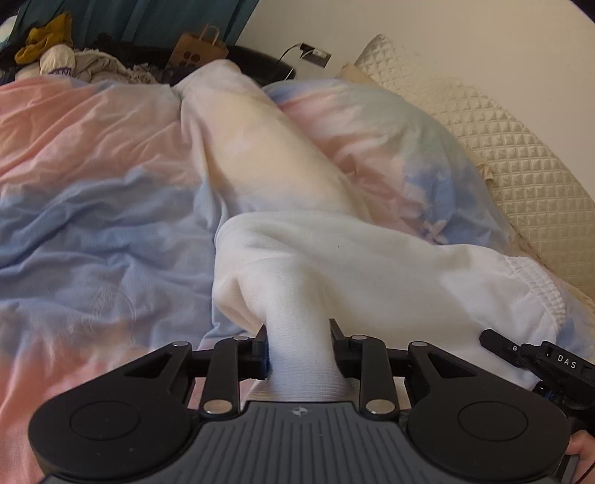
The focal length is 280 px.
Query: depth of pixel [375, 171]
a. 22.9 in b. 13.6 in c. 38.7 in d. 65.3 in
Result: a
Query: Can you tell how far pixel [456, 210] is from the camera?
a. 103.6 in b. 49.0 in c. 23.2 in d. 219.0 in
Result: c
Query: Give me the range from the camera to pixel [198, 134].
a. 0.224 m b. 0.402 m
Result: b
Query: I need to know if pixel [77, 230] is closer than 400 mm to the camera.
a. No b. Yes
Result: b
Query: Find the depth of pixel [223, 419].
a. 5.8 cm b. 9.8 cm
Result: a
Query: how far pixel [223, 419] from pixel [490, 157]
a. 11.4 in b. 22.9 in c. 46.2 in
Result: c
